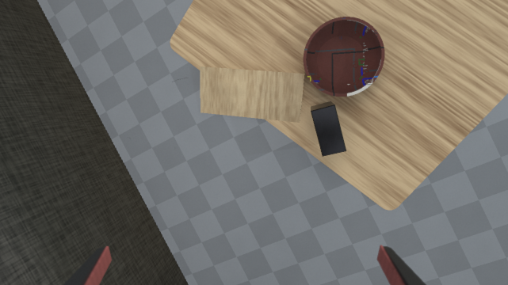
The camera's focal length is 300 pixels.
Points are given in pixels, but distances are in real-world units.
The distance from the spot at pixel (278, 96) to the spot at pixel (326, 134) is 9.1cm.
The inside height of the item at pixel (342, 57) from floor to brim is 2.8cm.
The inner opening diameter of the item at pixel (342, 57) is 7.7cm.
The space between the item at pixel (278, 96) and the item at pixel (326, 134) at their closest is 1.1cm.
